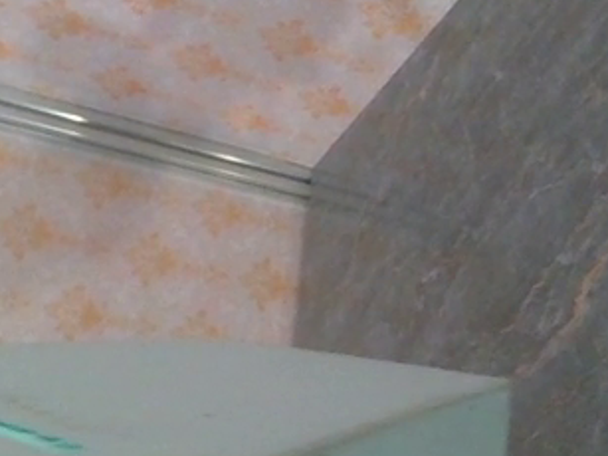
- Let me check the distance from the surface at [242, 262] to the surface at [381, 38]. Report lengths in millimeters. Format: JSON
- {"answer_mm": 300}
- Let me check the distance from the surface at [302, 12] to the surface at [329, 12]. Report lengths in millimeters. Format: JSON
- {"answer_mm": 23}
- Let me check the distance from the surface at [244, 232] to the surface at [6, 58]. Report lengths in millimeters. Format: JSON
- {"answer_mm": 288}
